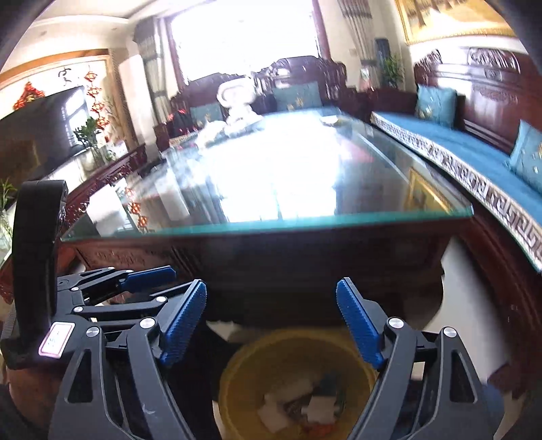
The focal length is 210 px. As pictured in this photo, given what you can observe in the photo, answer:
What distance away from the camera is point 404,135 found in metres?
0.940

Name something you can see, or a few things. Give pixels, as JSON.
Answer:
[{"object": "glass-topped table", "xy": [305, 230]}]

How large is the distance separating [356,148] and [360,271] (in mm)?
308

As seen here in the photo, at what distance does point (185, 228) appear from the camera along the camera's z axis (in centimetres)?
29.0

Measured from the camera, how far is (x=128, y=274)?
157mm

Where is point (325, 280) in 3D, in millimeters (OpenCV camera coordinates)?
(90, 85, 320)

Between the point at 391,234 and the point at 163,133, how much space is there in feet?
7.893

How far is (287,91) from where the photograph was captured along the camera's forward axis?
1.942m

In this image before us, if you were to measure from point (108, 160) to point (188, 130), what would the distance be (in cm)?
103.2

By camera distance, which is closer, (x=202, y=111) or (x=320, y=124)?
(x=320, y=124)

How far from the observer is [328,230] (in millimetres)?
246

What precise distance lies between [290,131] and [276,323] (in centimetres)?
62.0

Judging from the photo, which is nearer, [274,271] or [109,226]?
[274,271]

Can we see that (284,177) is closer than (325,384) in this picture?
Yes

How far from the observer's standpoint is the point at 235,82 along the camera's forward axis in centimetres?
108.6

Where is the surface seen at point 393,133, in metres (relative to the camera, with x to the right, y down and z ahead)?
(0.814, -0.614, 1.084)

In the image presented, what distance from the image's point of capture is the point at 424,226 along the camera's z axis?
22.2 cm

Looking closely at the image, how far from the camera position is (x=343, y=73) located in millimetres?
1769
